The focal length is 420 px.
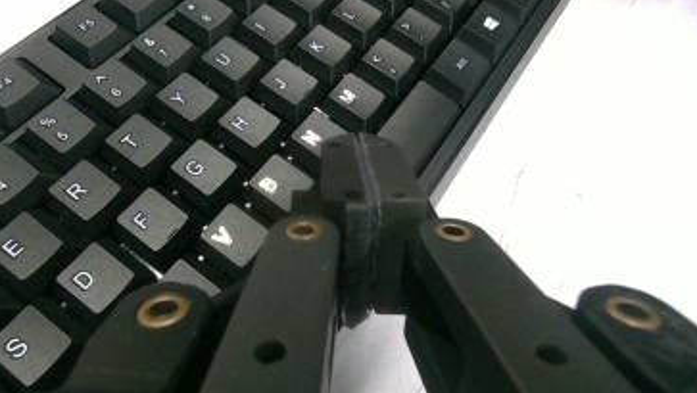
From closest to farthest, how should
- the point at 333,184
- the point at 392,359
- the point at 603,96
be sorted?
the point at 333,184
the point at 392,359
the point at 603,96

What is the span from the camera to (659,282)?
0.140 m

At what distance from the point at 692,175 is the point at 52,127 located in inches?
8.46

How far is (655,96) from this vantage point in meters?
0.177

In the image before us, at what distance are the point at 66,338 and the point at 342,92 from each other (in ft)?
0.318

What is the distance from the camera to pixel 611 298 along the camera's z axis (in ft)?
0.217

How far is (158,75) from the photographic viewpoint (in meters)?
0.124

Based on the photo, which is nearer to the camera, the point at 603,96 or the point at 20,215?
the point at 20,215

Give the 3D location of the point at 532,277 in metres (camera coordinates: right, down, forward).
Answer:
(0.058, 0.026, 0.134)

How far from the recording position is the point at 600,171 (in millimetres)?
156

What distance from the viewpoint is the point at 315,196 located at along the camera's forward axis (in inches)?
3.74

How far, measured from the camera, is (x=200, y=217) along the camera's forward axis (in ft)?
0.355

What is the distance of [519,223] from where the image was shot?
0.465ft

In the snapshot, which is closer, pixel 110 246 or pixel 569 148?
pixel 110 246

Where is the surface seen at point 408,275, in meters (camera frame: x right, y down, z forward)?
(0.012, 0.016, 0.086)

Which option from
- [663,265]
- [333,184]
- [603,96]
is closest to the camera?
[333,184]

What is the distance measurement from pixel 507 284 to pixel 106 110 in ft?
0.368

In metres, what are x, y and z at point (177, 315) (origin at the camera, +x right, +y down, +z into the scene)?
(-0.025, 0.018, 0.060)

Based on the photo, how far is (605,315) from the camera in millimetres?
63

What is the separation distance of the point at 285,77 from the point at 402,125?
3.8cm

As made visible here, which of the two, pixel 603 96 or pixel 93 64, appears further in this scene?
pixel 603 96

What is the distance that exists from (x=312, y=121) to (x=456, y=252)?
65 millimetres

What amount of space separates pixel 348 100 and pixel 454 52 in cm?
4.3
